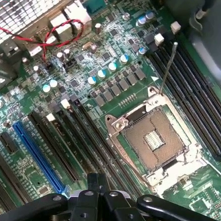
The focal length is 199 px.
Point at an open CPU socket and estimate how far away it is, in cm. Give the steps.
Position in the image: (153, 138)
Opposite edges: (132, 109), (180, 179)
Size in pixels = √((180 − 132)² + (179 − 109)²) = 85 px
Real size ≈ 9.0 cm
Depth = focal length × real size / size in pixels = 199 × 9.0 / 85 = 21.1 cm
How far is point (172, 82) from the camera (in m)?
0.214
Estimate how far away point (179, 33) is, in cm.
20.4
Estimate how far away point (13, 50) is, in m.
0.194
